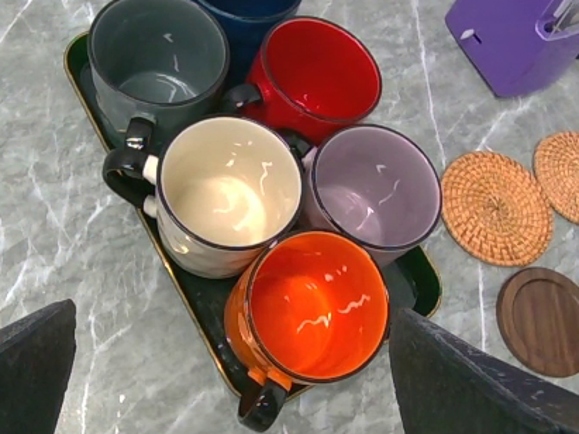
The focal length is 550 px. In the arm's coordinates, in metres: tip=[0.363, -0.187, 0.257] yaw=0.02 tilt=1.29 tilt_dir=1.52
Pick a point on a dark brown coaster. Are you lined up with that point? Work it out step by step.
Dark brown coaster: at (544, 313)
Going straight down, the gripper lands at: (165, 415)
Error right in the picture ≈ 0.297 m
Error up in the picture ≈ 0.088 m
Picture right, in the arm's axes = (cos(yaw), sin(yaw)) = (cos(0.02), sin(0.02)) = (1.000, 0.020)
Picture up, in the arm's axes = (-sin(yaw), cos(yaw)) = (-0.020, 1.000)
Move = error right × picture right + error up × picture up = 0.297 × (1.000, 0.020) + 0.088 × (-0.020, 1.000) = (0.295, 0.094) m
Target = tip + move = (0.363, -0.187) + (0.295, 0.094) = (0.658, -0.093) m
Length of the move = √(0.295² + 0.094²) = 0.310 m
Lined up (within 0.02 m)? 0.310 ≥ 0.02, so no
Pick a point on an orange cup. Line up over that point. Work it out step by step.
Orange cup: at (306, 313)
Going straight down, the gripper lands at: (165, 415)
Error right in the picture ≈ 0.093 m
Error up in the picture ≈ 0.072 m
Picture right, in the arm's axes = (cos(yaw), sin(yaw)) = (cos(0.02), sin(0.02)) = (1.000, 0.020)
Picture up, in the arm's axes = (-sin(yaw), cos(yaw)) = (-0.020, 1.000)
Move = error right × picture right + error up × picture up = 0.093 × (1.000, 0.020) + 0.072 × (-0.020, 1.000) = (0.092, 0.074) m
Target = tip + move = (0.363, -0.187) + (0.092, 0.074) = (0.455, -0.113) m
Length of the move = √(0.092² + 0.074²) = 0.118 m
Lined up to begin with (within 0.02 m)? 0.118 ≥ 0.02, so no
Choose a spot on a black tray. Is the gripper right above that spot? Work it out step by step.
Black tray: at (413, 278)
Going straight down, the gripper lands at: (165, 415)
Error right in the picture ≈ 0.183 m
Error up in the picture ≈ 0.108 m
Picture right, in the arm's axes = (cos(yaw), sin(yaw)) = (cos(0.02), sin(0.02)) = (1.000, 0.020)
Picture up, in the arm's axes = (-sin(yaw), cos(yaw)) = (-0.020, 1.000)
Move = error right × picture right + error up × picture up = 0.183 × (1.000, 0.020) + 0.108 × (-0.020, 1.000) = (0.181, 0.112) m
Target = tip + move = (0.363, -0.187) + (0.181, 0.112) = (0.544, -0.075) m
Length of the move = √(0.181² + 0.112²) = 0.213 m
Lined up (within 0.02 m)? 0.213 ≥ 0.02, so no
